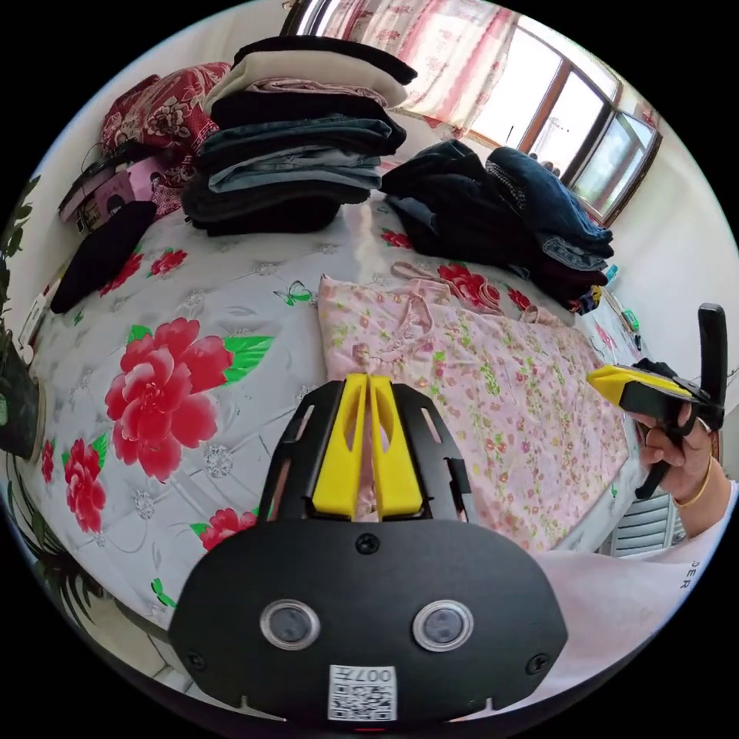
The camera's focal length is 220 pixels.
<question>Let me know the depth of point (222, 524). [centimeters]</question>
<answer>15.7 centimeters</answer>
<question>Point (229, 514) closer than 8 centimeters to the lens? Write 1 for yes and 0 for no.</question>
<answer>0</answer>
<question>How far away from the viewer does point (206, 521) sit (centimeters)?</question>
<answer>15.2 centimeters</answer>
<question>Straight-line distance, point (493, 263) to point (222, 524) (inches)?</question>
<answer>29.1 inches</answer>
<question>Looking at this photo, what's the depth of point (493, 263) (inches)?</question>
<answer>19.2 inches</answer>
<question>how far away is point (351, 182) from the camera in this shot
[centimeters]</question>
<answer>30.9 centimeters</answer>
